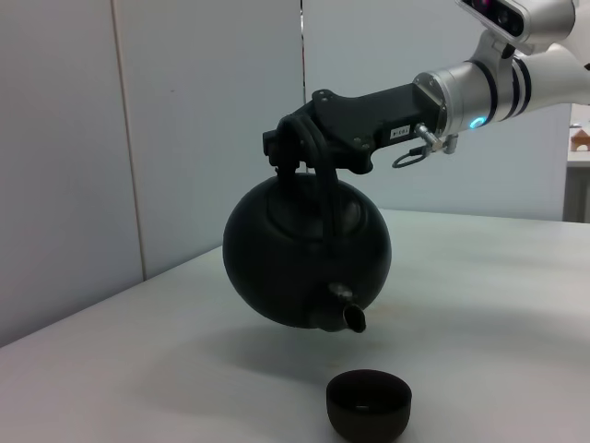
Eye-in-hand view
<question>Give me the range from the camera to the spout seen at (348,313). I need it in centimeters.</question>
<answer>I'd say 36.6 centimeters.</answer>
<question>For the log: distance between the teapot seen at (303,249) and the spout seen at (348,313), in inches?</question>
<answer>Approximately 2.0 inches.</answer>
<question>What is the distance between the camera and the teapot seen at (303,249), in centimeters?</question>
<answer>It's about 38.1 centimeters away.</answer>
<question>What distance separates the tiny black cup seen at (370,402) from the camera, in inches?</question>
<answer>14.4 inches or so.</answer>
